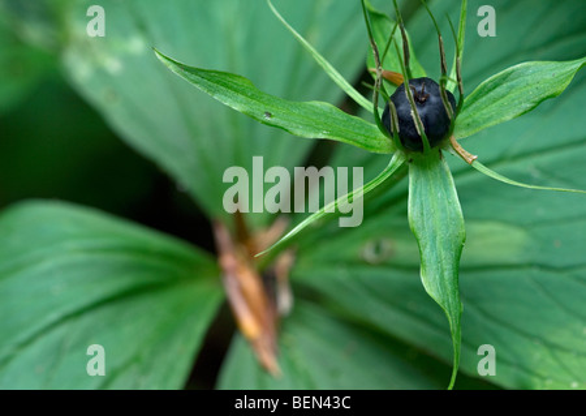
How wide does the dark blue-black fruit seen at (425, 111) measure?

Approximately 0.4in.

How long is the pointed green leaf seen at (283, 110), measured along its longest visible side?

Approximately 1.5in.

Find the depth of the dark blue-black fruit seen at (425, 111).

Approximately 5.8in.

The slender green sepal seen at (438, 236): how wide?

Approximately 0.3in.

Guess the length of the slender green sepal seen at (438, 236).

Approximately 1.3in.

